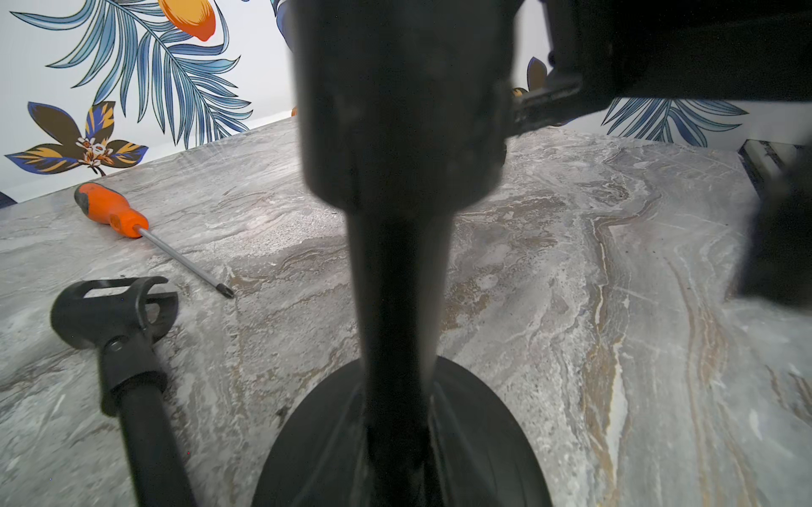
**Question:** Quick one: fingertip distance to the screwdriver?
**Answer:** About 33.5 centimeters

